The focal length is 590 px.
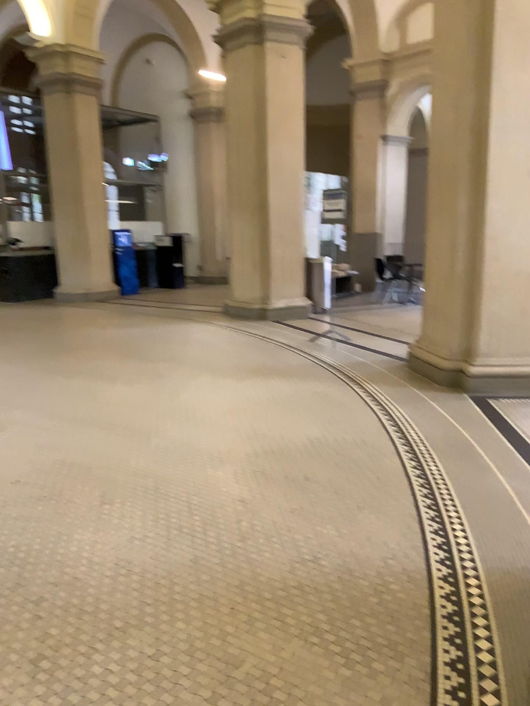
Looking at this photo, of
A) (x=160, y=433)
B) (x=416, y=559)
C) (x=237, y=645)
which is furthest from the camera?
(x=160, y=433)

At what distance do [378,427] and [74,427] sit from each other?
213 centimetres

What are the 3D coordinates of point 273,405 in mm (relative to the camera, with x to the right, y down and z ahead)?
(56, 424, 4578)

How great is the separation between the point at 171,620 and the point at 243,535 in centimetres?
64

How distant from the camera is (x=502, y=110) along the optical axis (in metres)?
4.54

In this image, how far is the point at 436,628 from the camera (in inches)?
81.0

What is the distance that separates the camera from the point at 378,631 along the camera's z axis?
2.05 m

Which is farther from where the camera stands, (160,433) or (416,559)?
(160,433)

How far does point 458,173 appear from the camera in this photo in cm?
488

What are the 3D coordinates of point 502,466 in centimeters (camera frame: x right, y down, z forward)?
(136, 66, 339)

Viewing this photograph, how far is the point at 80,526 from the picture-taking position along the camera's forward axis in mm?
2799

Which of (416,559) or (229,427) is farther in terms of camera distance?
(229,427)

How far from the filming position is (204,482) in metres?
3.26

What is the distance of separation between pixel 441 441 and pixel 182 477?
66.0 inches

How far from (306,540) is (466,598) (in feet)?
2.37

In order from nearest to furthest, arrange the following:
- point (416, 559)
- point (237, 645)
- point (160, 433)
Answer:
1. point (237, 645)
2. point (416, 559)
3. point (160, 433)

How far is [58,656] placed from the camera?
6.45ft

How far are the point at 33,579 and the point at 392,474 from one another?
1913 mm

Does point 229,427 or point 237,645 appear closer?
point 237,645

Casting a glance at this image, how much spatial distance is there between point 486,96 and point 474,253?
3.93 feet

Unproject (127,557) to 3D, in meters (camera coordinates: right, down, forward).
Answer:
(-0.60, 0.89, 2.54)

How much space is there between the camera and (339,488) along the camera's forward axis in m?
3.16

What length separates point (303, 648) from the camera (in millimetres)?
1982
